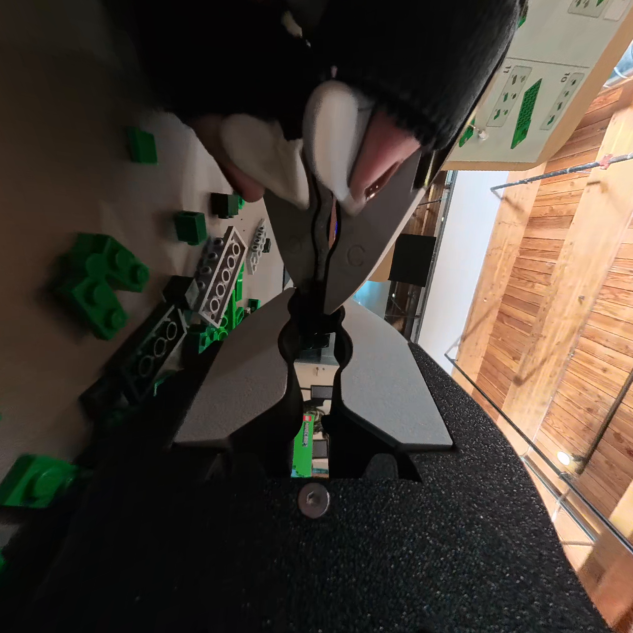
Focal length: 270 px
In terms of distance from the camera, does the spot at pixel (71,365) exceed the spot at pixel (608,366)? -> No
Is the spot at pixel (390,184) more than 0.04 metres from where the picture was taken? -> Yes
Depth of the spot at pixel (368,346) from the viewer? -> 0.092 metres
